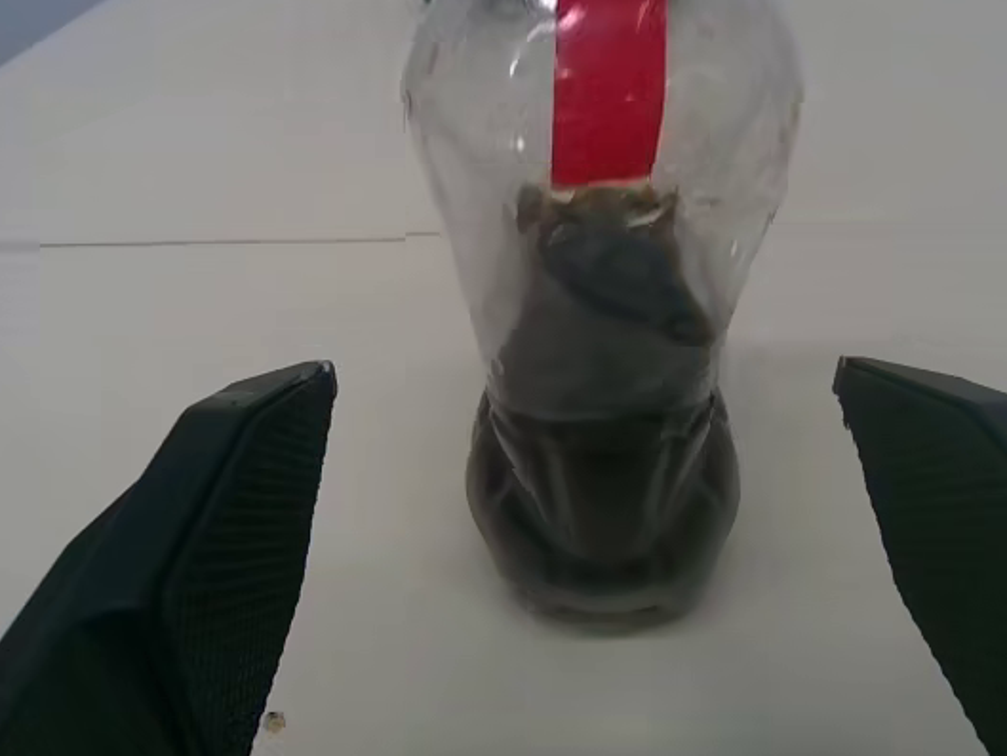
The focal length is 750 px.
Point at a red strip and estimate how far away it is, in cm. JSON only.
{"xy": [608, 10], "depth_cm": 8.3}
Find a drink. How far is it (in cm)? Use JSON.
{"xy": [600, 467], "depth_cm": 11.8}
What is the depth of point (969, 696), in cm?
7.3
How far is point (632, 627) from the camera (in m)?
0.147
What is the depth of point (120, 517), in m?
0.062
